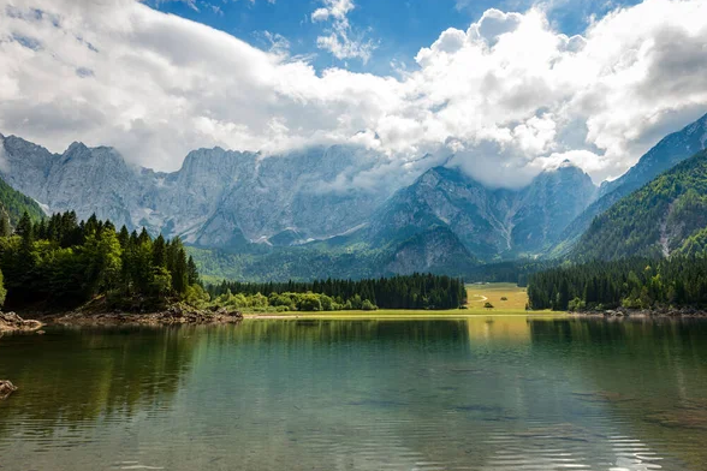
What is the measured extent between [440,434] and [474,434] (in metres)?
1.86

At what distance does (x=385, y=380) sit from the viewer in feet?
152

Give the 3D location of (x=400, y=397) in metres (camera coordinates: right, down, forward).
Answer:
(3.74, 12.76, 38.06)

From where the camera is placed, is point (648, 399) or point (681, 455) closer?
point (681, 455)

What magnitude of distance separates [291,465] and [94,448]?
10388 mm

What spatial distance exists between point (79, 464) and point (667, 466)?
85.6 feet

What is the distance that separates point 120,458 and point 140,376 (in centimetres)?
2576

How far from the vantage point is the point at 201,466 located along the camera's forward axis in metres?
21.4

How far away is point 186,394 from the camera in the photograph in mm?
38242

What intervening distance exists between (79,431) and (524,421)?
26.1 m

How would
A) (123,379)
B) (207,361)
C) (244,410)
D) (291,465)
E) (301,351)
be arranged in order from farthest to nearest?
(301,351) > (207,361) > (123,379) > (244,410) > (291,465)

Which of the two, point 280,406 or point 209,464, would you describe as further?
point 280,406

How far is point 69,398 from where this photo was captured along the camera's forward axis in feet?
118

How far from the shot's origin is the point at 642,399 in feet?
119

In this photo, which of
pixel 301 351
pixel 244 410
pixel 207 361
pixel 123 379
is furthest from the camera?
pixel 301 351

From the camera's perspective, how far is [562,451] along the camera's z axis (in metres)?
23.9

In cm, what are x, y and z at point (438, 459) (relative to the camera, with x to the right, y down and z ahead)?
(397, 1050, 2260)

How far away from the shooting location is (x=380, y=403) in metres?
35.7

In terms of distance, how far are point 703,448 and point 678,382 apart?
22994 mm

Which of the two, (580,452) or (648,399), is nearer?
(580,452)

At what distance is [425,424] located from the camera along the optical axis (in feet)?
95.4

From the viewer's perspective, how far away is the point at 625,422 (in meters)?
29.6

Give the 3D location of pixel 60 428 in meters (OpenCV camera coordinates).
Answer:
(-16.65, 11.01, 27.62)
